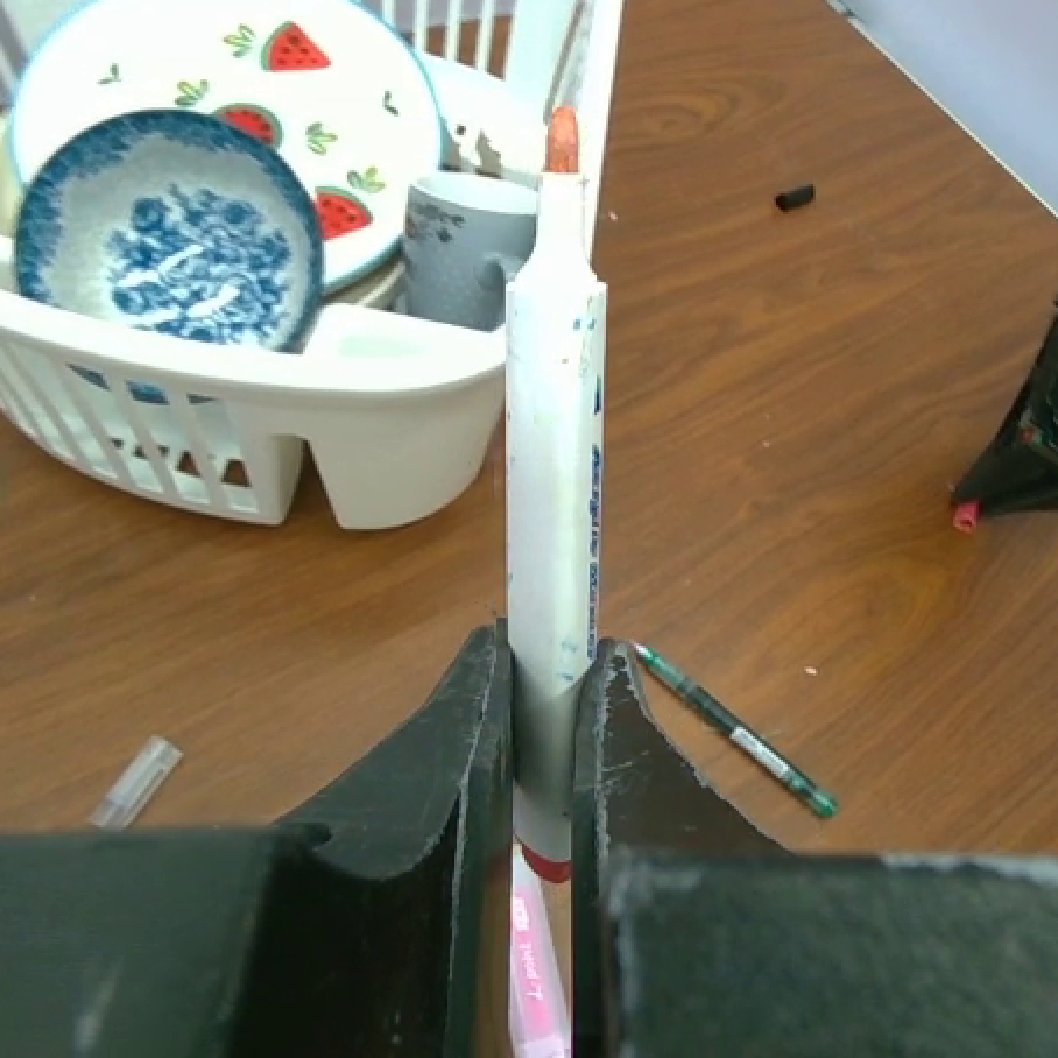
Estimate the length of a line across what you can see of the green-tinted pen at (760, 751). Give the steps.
Actual span ≈ 12.1 cm
Edge pixels: (632, 644), (832, 812)
Apparent span = √((832 - 632)² + (812 - 644)²) = 261 px
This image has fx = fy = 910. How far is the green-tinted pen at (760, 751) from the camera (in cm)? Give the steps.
Distance from the camera = focal length × actual span / apparent span = 910 × 12.1 / 261 = 42.2 cm
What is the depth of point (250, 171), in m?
0.382
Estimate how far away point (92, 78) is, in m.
0.452
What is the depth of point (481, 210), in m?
0.398
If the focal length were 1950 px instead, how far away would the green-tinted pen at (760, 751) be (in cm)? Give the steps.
Distance from the camera = focal length × actual span / apparent span = 1950 × 12.1 / 261 = 90.4 cm
